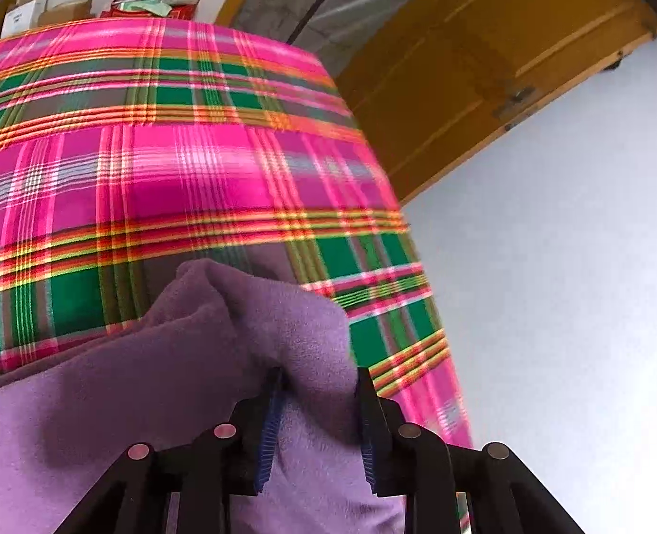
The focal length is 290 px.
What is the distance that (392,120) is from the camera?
115.8 centimetres

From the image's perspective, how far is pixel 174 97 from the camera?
0.224 m

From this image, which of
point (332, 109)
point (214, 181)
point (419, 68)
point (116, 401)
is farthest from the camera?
point (419, 68)

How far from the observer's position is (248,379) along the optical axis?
12.3 cm

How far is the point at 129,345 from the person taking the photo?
110mm

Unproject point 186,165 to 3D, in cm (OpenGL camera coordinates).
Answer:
(-11.0, 8.2, -20.2)

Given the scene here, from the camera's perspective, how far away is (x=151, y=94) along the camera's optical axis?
21.0cm

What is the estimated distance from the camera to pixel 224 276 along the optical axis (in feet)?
0.436

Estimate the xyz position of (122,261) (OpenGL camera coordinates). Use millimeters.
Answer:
(-127, 7, -148)

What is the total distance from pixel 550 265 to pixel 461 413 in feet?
2.834

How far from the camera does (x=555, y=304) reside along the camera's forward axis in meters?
0.800

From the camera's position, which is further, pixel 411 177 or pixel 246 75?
pixel 411 177

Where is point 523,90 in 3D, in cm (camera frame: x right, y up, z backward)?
(61.5, 58.2, -65.1)

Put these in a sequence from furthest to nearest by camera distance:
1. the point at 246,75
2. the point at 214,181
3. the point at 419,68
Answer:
the point at 419,68, the point at 246,75, the point at 214,181

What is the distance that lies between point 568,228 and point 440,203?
573 millimetres

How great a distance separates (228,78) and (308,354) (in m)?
0.329

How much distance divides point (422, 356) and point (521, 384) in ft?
3.233

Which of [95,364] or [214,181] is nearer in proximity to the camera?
[95,364]

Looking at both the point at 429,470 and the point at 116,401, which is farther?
the point at 116,401

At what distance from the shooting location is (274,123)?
28.4 cm

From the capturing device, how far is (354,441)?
107mm

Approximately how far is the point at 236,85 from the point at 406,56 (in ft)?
4.008

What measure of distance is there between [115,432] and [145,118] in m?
0.241
